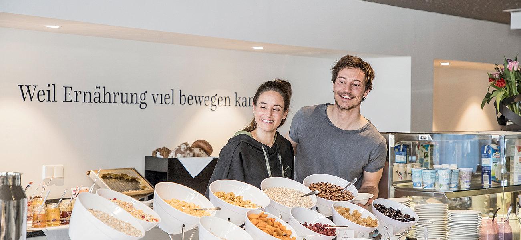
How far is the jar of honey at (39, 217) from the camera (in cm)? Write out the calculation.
Edge pixels: (39, 204), (39, 227)
Real size ≈ 13.5 cm
Apparent size = 227 - 204 = 23 px
Focal length ≈ 510 px
Depth = focal length * real size / apparent size = 510 * 13.5 / 23 = 299.3 cm
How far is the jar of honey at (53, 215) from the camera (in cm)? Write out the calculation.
Edge pixels: (52, 203), (53, 226)
Real size ≈ 13.9 cm
Apparent size = sqrt((53 - 52)^2 + (226 - 203)^2) = 23 px
Depth = focal length * real size / apparent size = 510 * 13.9 / 23 = 308.2 cm
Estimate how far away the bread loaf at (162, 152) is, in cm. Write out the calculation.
Edge pixels: (152, 151), (170, 153)
Real size ≈ 14.2 cm
Apparent size = sqrt((170 - 152)^2 + (153 - 151)^2) = 18 px
Depth = focal length * real size / apparent size = 510 * 14.2 / 18 = 402.3 cm
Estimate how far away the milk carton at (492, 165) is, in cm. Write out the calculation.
Edge pixels: (489, 144), (491, 186)
Real size ≈ 23.1 cm
Apparent size = sqrt((491 - 489)^2 + (186 - 144)^2) = 42 px
Depth = focal length * real size / apparent size = 510 * 23.1 / 42 = 280.5 cm
